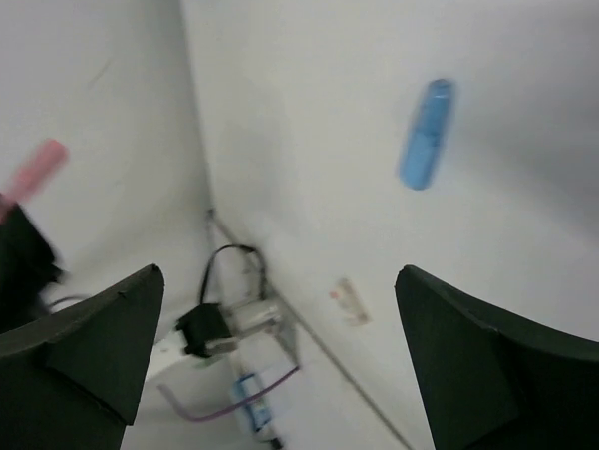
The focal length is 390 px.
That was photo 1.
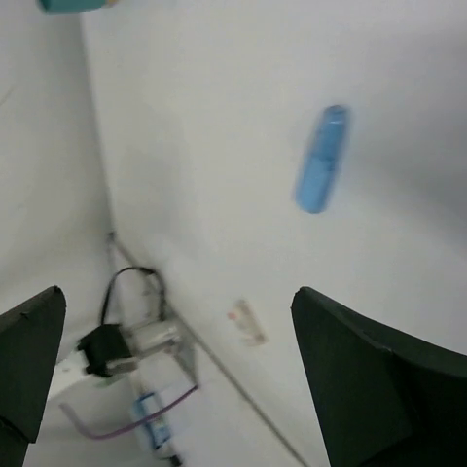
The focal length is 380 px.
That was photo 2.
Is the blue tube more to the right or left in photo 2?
right
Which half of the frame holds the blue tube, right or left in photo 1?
right
